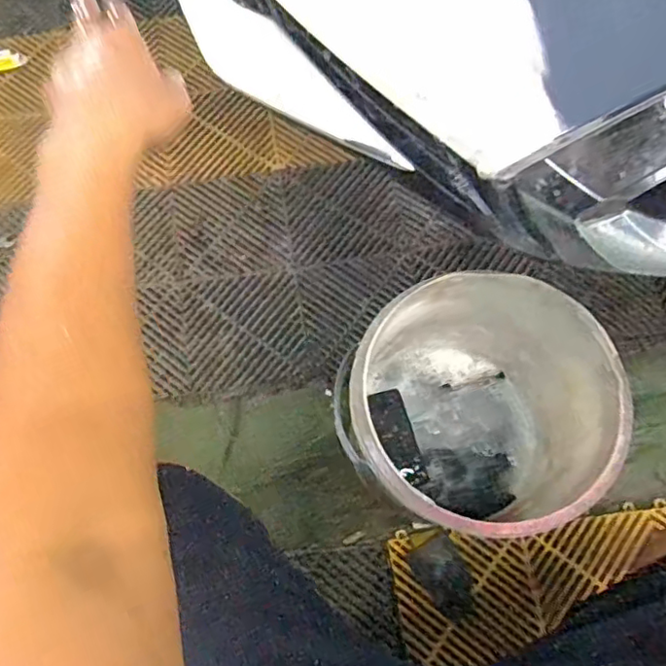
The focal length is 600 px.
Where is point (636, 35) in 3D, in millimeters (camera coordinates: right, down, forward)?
(189, -186, 422)

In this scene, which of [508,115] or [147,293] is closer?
[508,115]

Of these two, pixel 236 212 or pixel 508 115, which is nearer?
pixel 508 115

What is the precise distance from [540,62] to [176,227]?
0.729 metres

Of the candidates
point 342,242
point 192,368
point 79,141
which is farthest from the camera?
point 342,242

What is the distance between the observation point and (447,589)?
0.876 meters

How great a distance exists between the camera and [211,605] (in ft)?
1.784

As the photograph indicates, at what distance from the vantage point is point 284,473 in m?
0.911

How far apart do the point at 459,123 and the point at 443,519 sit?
1.259ft

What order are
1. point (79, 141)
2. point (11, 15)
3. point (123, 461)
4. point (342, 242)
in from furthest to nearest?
point (11, 15) → point (342, 242) → point (79, 141) → point (123, 461)

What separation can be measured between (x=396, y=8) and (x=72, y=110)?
284 mm

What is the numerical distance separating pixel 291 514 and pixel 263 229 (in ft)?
1.622

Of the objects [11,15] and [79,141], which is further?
[11,15]

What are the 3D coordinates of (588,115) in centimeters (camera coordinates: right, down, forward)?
(18.0, -15.4, 47.0)

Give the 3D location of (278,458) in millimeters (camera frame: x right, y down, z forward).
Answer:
(-87, 196, 917)

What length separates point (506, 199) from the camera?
1.883 feet

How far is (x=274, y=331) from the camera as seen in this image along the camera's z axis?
3.315 feet

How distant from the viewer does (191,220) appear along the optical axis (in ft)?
3.490

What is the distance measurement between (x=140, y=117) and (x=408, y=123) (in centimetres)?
28.8

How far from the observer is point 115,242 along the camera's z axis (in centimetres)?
32.7

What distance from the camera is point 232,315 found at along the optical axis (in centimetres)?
101.0

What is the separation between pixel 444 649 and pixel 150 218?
83.4cm

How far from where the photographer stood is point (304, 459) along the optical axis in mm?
928
